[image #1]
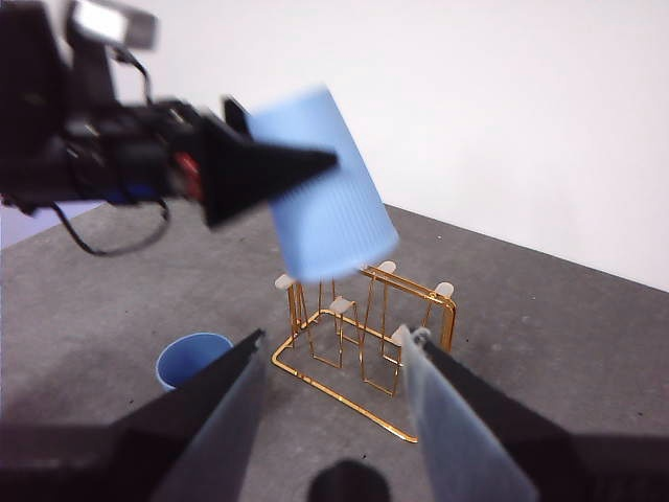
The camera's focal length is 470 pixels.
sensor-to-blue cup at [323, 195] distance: 308 mm
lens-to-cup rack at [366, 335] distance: 690 mm
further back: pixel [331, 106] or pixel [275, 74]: Pixel [275, 74]
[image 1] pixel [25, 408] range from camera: 582 mm
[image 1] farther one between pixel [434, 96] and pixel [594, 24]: Pixel [434, 96]
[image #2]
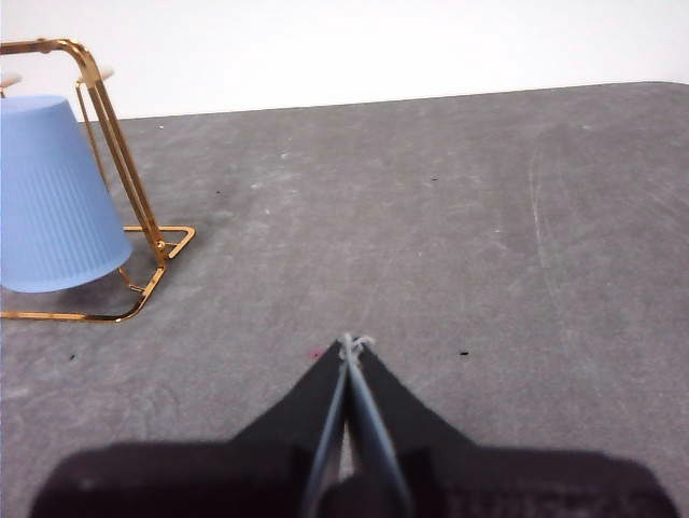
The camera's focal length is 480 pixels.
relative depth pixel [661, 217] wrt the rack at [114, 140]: 64 mm
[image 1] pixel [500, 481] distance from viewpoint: 77 mm
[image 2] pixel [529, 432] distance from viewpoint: 241 mm
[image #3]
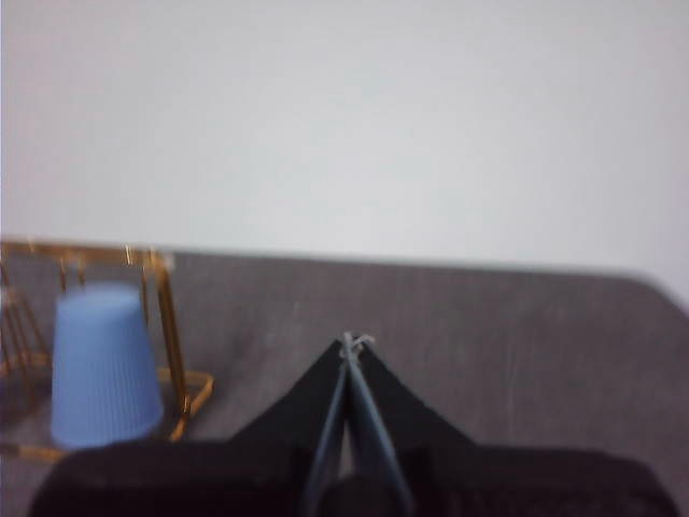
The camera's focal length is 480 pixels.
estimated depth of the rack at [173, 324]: 415 mm
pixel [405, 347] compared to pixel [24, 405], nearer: Pixel [24, 405]
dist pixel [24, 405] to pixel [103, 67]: 514 mm
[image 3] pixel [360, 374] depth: 107 mm
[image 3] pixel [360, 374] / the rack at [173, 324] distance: 346 mm
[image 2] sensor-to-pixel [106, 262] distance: 318 mm
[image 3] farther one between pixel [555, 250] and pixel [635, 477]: Pixel [555, 250]
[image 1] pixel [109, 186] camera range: 295 mm
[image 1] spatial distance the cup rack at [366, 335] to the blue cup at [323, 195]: 417 mm
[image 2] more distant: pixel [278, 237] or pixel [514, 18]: Pixel [514, 18]
